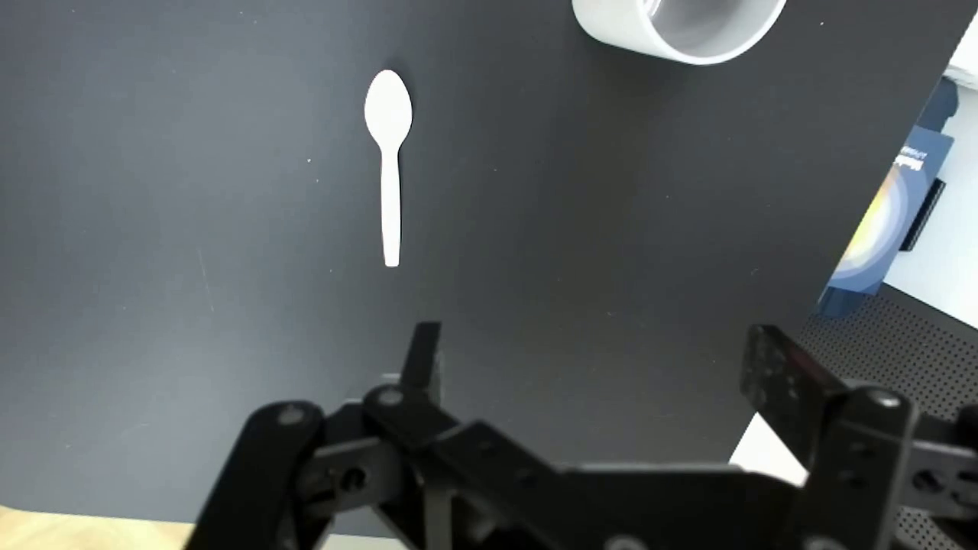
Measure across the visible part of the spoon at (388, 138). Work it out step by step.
Real size: about 14.7 cm
Edge pixels: (388, 69), (388, 266)
Apparent size = 266 - 69 = 197 px
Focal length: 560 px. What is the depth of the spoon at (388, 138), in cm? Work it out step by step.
Depth = focal length * real size / apparent size = 560 * 14.7 / 197 = 41.8 cm
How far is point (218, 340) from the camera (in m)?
0.443
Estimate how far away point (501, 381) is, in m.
0.510
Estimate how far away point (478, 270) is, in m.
0.460
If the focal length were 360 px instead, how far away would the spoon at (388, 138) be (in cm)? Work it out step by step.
Depth = focal length * real size / apparent size = 360 * 14.7 / 197 = 26.9 cm
